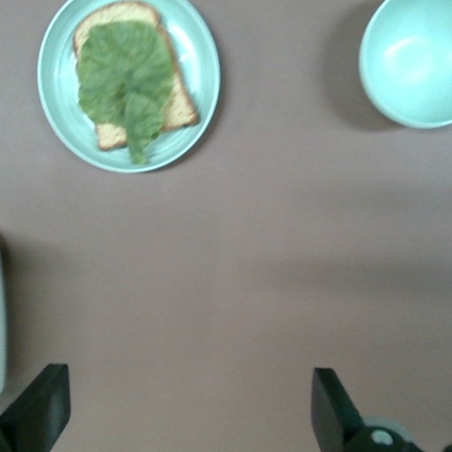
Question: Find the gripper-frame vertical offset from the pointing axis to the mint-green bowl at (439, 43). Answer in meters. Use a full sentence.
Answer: In the tool frame, the vertical correction needed to align with the mint-green bowl at (439, 43) is 0.234 meters up.

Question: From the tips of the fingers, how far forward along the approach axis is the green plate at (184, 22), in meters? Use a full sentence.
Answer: Looking down the gripper's axis, the fingertips are behind the green plate at (184, 22) by 0.292 meters.

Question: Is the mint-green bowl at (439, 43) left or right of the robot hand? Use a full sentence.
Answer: For alignment with the mint-green bowl at (439, 43), the direction of travel is right.

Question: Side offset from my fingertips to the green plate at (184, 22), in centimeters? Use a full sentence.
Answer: To be in line with the green plate at (184, 22), the fingertips should slide 2.5 centimeters to the left.

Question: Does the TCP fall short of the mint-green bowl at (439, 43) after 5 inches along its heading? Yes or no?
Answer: yes

